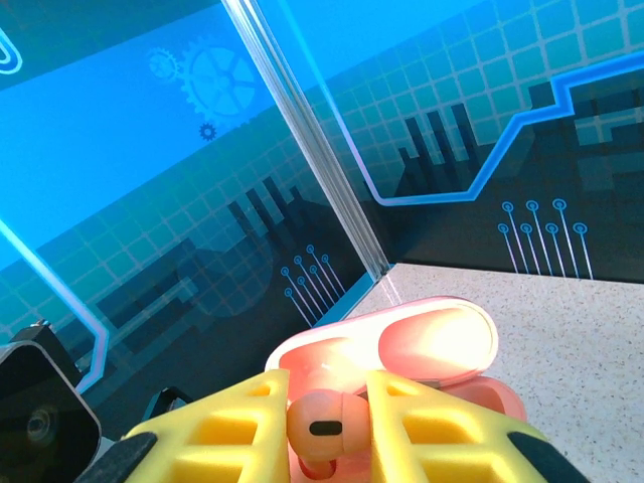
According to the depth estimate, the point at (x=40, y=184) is 21.6 inches from the camera.
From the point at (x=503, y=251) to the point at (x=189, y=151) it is 21.7 inches.
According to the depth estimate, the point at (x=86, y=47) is 22.6 inches from the camera.
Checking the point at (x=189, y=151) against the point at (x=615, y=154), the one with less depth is the point at (x=615, y=154).
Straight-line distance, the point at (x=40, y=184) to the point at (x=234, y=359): 16.5 inches.
